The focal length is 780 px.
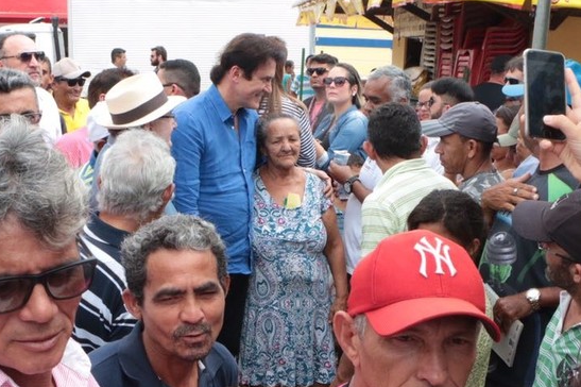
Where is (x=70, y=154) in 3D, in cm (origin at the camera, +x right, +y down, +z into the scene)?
(-148, -26, 529)

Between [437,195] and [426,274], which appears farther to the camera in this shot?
[437,195]

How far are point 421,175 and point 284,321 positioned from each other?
117 centimetres

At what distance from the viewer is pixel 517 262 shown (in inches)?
136

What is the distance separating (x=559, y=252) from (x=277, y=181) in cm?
232

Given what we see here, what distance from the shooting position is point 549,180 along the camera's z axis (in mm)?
3572

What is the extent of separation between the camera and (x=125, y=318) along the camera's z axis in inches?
125

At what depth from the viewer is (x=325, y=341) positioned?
4618mm

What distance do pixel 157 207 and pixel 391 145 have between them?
1.49 m

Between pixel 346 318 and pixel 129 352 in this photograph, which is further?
pixel 129 352

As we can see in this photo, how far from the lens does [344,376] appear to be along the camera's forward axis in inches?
163

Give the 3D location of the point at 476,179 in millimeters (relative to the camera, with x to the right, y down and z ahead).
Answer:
(1002, -76, 4221)

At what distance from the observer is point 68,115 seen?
782 centimetres

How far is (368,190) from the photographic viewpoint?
5.19 m

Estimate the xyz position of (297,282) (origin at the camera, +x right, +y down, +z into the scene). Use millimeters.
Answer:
(43, 509, 4474)

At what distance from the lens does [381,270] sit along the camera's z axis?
6.41 ft

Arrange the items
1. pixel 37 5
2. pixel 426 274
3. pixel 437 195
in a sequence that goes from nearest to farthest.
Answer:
1. pixel 426 274
2. pixel 437 195
3. pixel 37 5

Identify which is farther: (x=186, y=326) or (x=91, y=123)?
(x=91, y=123)

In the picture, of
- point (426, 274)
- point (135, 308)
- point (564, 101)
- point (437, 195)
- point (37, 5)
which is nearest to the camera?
point (426, 274)

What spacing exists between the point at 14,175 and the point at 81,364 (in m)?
0.58

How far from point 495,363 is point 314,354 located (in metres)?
1.44

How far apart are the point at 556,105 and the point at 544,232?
0.50 meters

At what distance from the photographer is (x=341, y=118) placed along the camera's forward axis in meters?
7.53
